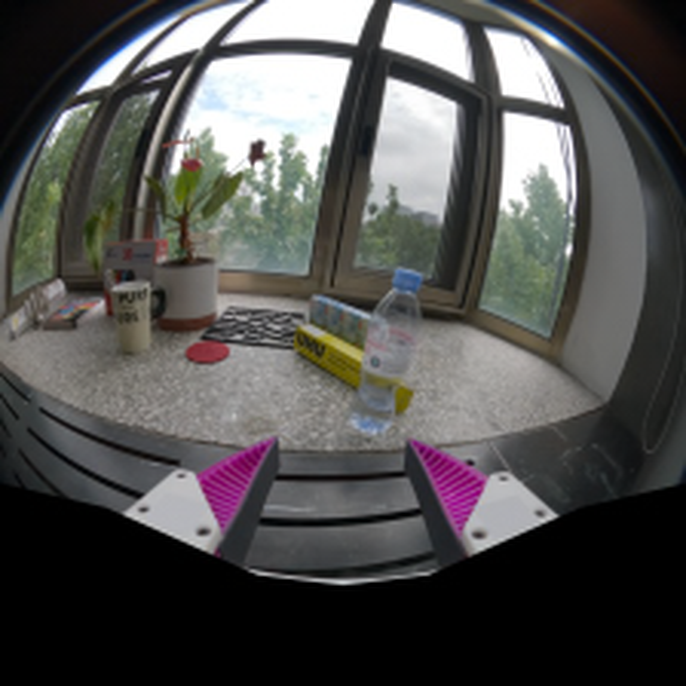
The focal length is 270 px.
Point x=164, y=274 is 132 millimeters above the counter.
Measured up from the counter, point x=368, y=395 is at 61 millimeters.
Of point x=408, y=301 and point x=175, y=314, point x=408, y=301 is higher.
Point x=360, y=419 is 22 millimeters above the counter.
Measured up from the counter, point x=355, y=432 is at 0 millimeters.
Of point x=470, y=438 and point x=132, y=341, point x=470, y=438 is lower.
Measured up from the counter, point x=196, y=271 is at 137 millimeters.
